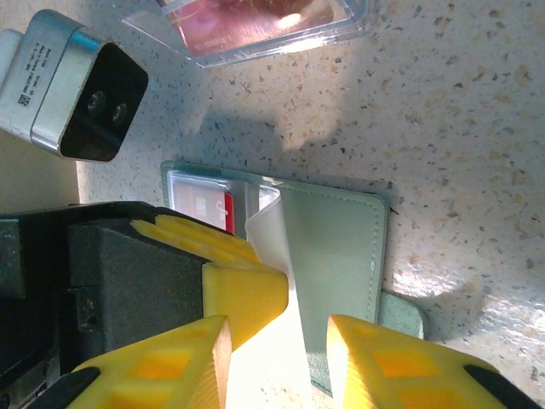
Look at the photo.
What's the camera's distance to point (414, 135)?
About 11.8 centimeters from the camera.

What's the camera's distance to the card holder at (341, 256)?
About 14.9 centimeters from the camera.

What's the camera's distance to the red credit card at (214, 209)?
About 18.7 centimeters from the camera.

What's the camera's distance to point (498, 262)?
About 10.8 centimeters from the camera.

